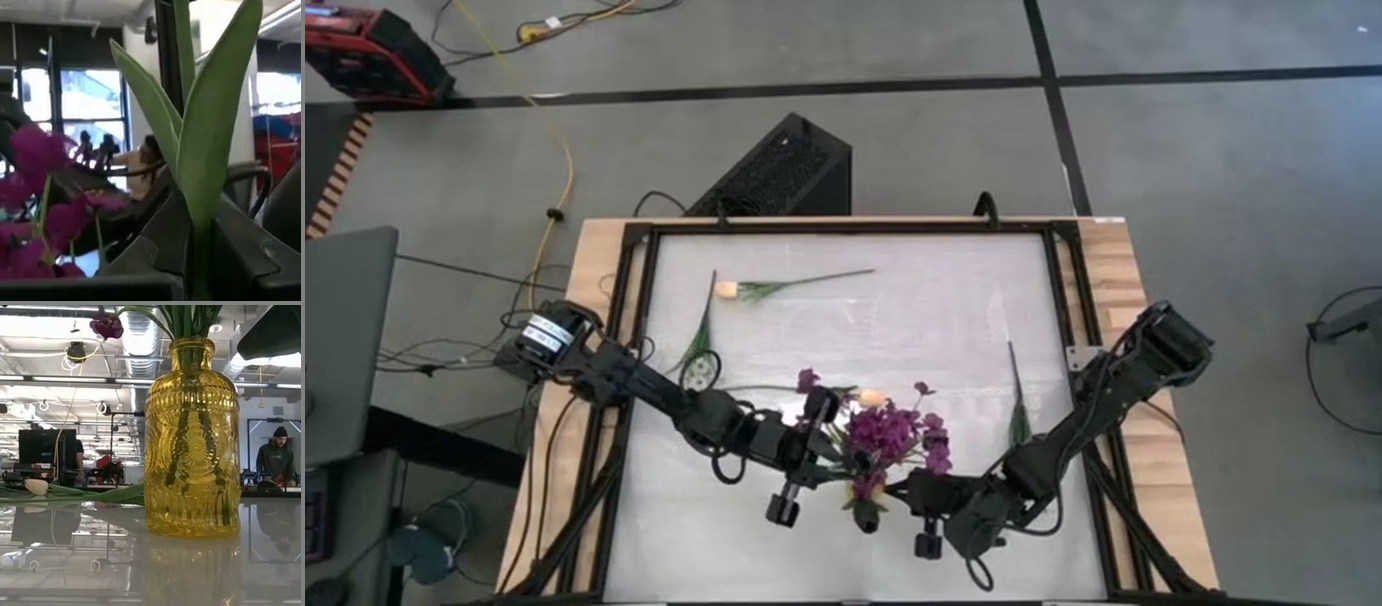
[request] Depth order question: does the spot at pixel 88,20 come after the spot at pixel 199,147 going away from the camera? Write 1 for yes and 0 for no.
[reply] 1
[request] Let me check the distance from the spot at pixel 126,37 to the spot at pixel 199,147. Use a full sentence.
[reply] The real-world distance between the spot at pixel 126,37 and the spot at pixel 199,147 is approximately 4.94 m.
[request] How much distance separates the camera from the spot at pixel 126,37? Use a full sentence.
[reply] The scene depth at the spot at pixel 126,37 is 4.76 m.
